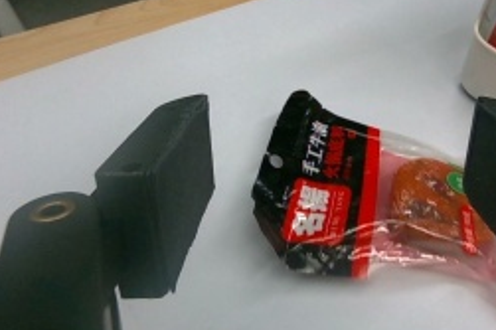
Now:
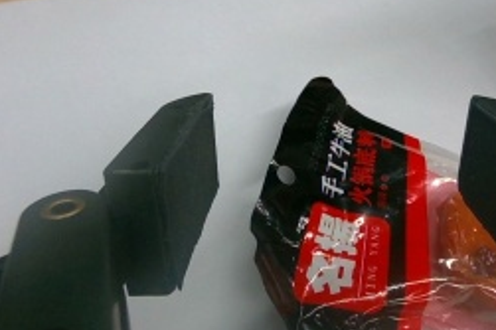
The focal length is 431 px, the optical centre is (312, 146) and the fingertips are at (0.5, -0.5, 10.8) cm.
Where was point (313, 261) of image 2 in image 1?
[296, 216]
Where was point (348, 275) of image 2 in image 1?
[320, 223]
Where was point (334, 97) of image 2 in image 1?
[312, 104]
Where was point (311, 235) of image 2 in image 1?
[294, 200]
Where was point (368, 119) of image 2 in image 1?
[339, 118]
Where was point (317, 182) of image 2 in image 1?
[299, 165]
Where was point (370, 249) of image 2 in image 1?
[336, 207]
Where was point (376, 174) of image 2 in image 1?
[343, 157]
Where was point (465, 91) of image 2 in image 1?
[423, 89]
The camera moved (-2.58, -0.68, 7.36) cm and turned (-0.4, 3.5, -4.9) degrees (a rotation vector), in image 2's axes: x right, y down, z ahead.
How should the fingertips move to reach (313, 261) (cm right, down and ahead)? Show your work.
Match in image 1: (296, 216)
Lens distortion: small
With the camera's turn undone = (296, 216) rotated by (0.4, -3.5, 4.9) degrees = (264, 210)
Disparity in y = 210 − 261 = -51 px
Pixels from centre = 210 − 146 = 64 px
Depth = (focal length × move down − pixels from centre × move ahead) / disparity = (431 × (-0.68) − 64 × 7.36) / (-51) = (-293.08 − 471.04) / (-51) = -764.12 / (-51) = 15.0 cm
Right of the camera = (x − centre x) × depth / focal length = (313 − 312) × 15.0 / 431 = 0.0 cm
Down from the camera = (y − centre y) × depth / focal length = (261 − 146) × 15.0 / 431 = 4.0 cm
From the fingertips = (right, down, depth) − fingertips = (0.0, 4.0, 15.0) − (0.5, -0.5, 10.8) = (-0.5, 4.5, 4.2) cm
Between the fingers? no
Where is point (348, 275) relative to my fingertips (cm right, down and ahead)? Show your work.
Match in image 1: (320, 223)
Lens distortion: small
With the camera's turn undone = (320, 223) rotated by (0.4, -3.5, 4.9) degrees = (287, 219)
Disparity in x = 287 − 348 = -61 px
Pixels from centre = 287 − 312 = -25 px
Depth = (focal length × move right − pixels from centre × move ahead) / disparity = (431 × (-2.58) − (-25) × 7.36) / (-61) = (-1111.98 − (-184)) / (-61) = -927.98 / (-61) = 15.2 cm
Right of the camera = (x − centre x) × depth / focal length = (348 − 312) × 15.2 / 431 = 1.3 cm
Down from the camera = (y − centre y) × depth / focal length = (275 − 146) × 15.2 / 431 = 4.5 cm
From the fingertips = (right, down, depth) − fingertips = (1.3, 4.5, 15.2) − (0.5, -0.5, 10.8) = (0.8, 5.0, 4.4) cm
Between the fingers? no
